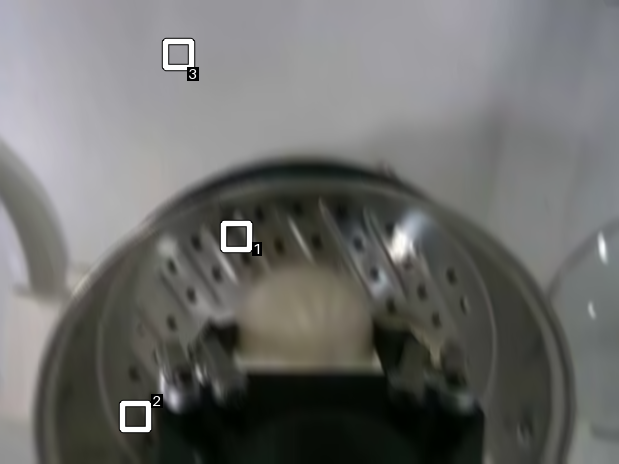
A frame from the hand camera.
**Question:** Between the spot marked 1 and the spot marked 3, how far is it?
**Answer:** It's about 0.207 m.

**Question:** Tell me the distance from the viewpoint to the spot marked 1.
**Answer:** About 0.268 m from the camera.

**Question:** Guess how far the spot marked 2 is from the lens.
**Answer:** About 0.294 m.

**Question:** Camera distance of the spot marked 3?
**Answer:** It's about 0.373 m away.

